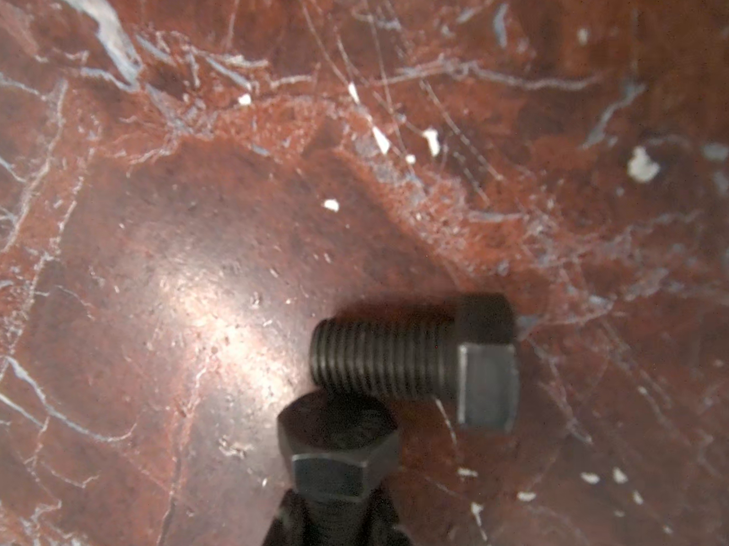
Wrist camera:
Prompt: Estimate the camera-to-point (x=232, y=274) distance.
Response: The camera is 92 mm from point (x=232, y=274).

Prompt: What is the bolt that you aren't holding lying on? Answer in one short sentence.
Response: It is lying on a reddish-brown marble surface with pale veins.

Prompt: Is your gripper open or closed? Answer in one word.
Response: Closed

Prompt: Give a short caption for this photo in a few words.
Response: Two dark hex bolts on red marble

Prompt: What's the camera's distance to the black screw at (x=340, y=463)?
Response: Somewhere near 69 mm.

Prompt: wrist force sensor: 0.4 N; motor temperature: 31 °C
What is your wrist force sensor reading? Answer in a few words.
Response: 0.4 N

